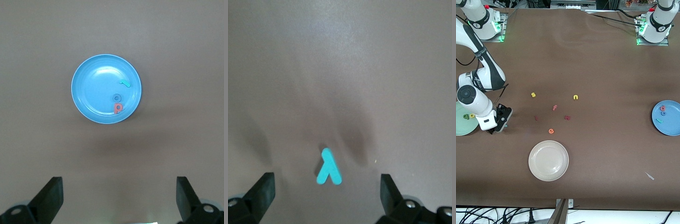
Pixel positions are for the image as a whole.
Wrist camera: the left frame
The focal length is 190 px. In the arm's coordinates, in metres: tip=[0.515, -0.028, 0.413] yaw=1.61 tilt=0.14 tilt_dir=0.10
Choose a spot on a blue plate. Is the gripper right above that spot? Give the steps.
Blue plate: pixel (91, 90)
Spot straight below the gripper: (127, 96)
Offset right in the image ≈ -0.104 m
Offset up in the image ≈ 0.021 m
Image right, in the arm's axes = (cos(yaw), sin(yaw)) = (cos(1.61), sin(1.61)) = (-0.039, 0.999)
Image up, in the arm's axes = (-sin(yaw), cos(yaw)) = (-0.999, -0.039)
Move = offset right * image right + offset up * image up = -0.104 * (-0.039, 0.999) + 0.021 * (-0.999, -0.039) = (-0.017, -0.105) m
Goal = tip + move = (0.515, -0.028) + (-0.017, -0.105) = (0.498, -0.133) m
Distance to move = sqrt((-0.017)^2 + (-0.105)^2) = 0.106 m
Lined up (within 0.02 m)? 0.106 >= 0.02, so no
